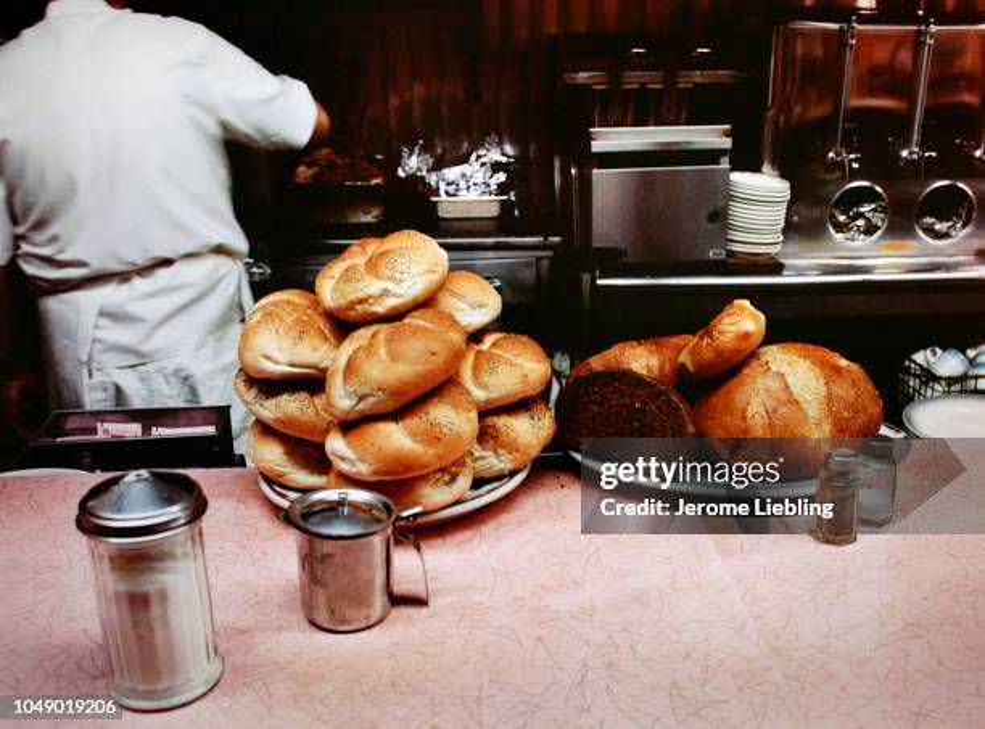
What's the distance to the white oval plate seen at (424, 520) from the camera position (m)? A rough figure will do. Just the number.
1.3
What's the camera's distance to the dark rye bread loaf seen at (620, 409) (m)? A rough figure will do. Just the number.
1.4
